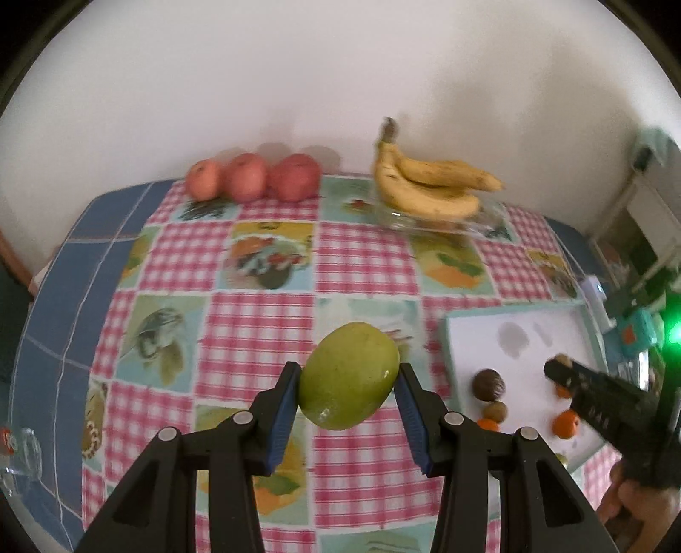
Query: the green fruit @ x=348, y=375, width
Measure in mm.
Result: I'd estimate 35 millimetres.
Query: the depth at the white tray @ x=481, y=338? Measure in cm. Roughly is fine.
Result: 27 centimetres.
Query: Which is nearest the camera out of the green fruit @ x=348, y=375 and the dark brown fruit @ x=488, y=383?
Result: The green fruit is closer.
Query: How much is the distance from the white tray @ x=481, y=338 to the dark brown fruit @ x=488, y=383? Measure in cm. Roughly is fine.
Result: I'd say 6 centimetres.
